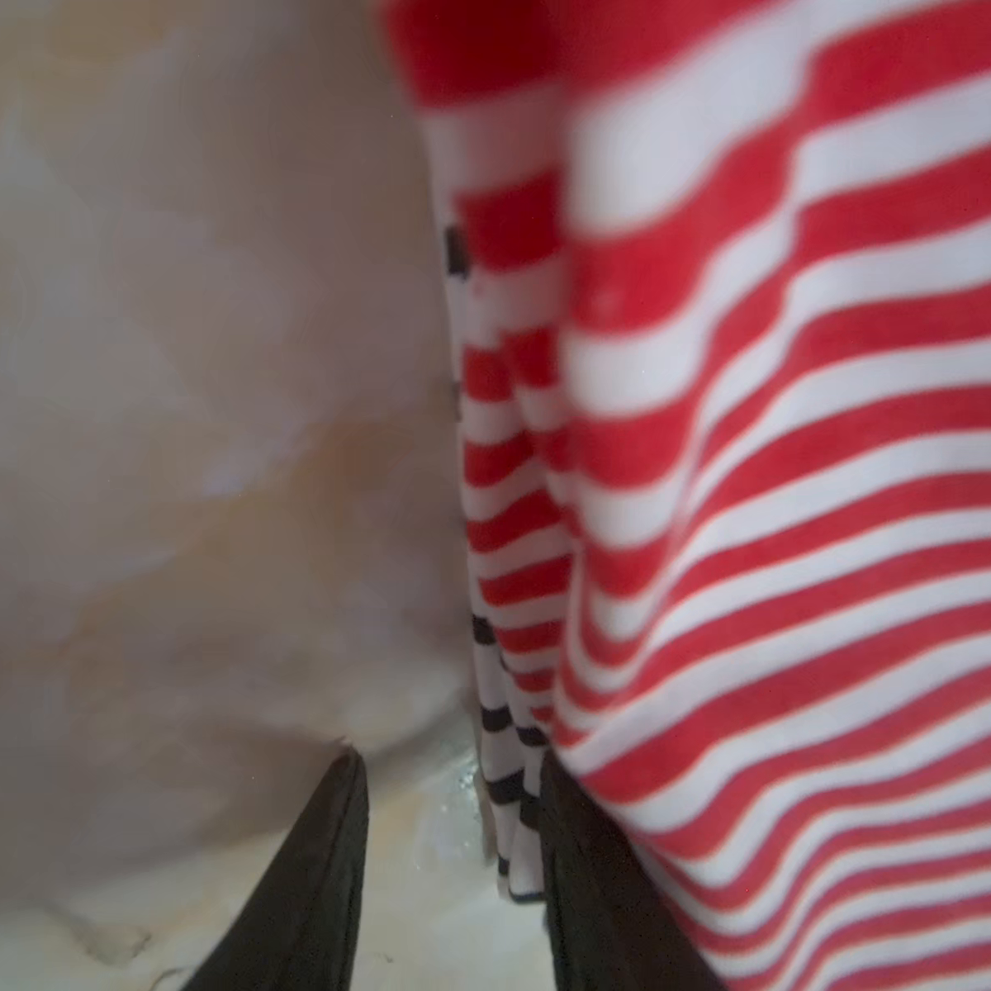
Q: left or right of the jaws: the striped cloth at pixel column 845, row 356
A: right
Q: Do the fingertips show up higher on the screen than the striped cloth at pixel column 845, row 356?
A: no
